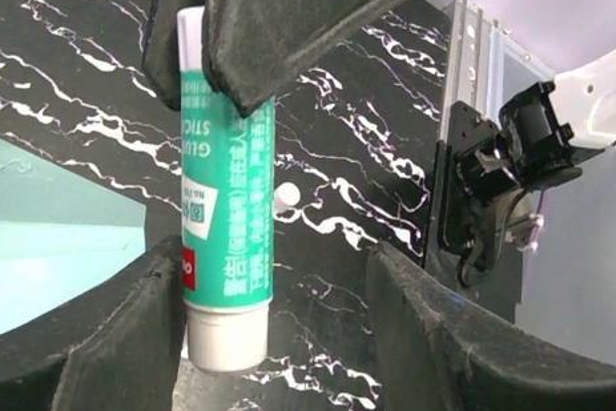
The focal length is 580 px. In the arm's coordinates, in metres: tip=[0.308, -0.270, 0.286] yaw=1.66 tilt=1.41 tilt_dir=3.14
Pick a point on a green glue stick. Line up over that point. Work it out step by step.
Green glue stick: at (226, 140)
Where the gripper would land: (65, 390)
Error right in the picture ≈ -0.030 m (measured parallel to the ground, though from here the point appears right of the landing spot)
Error up in the picture ≈ 0.004 m
Picture right, in the arm's axes = (cos(yaw), sin(yaw)) = (cos(1.66), sin(1.66)) = (-0.089, 0.996)
Picture up, in the arm's axes = (-sin(yaw), cos(yaw)) = (-0.996, -0.089)
Move = error right × picture right + error up × picture up = -0.030 × (-0.089, 0.996) + 0.004 × (-0.996, -0.089) = (-0.001, -0.030) m
Goal = tip + move = (0.308, -0.270) + (-0.001, -0.030) = (0.307, -0.300) m
Distance to move = √((-0.001)² + (-0.030)²) = 0.030 m
Lined up to begin with (within 0.02 m)? 0.030 ≥ 0.02, so no
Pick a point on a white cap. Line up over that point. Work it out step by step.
White cap: at (226, 335)
Where the gripper would land: (65, 390)
Error right in the picture ≈ -0.019 m (measured parallel to the ground, though from here the point appears right of the landing spot)
Error up in the picture ≈ -0.028 m (measured parallel to the ground, though from here the point appears above the landing spot)
Picture right, in the arm's axes = (cos(yaw), sin(yaw)) = (cos(1.66), sin(1.66)) = (-0.089, 0.996)
Picture up, in the arm's axes = (-sin(yaw), cos(yaw)) = (-0.996, -0.089)
Move = error right × picture right + error up × picture up = -0.019 × (-0.089, 0.996) + (-0.028) × (-0.996, -0.089) = (0.030, -0.016) m
Goal = tip + move = (0.308, -0.270) + (0.030, -0.016) = (0.338, -0.286) m
Distance to move = √(0.030² + (-0.016)²) = 0.034 m
Lined up to begin with (within 0.02 m)? 0.034 ≥ 0.02, so no
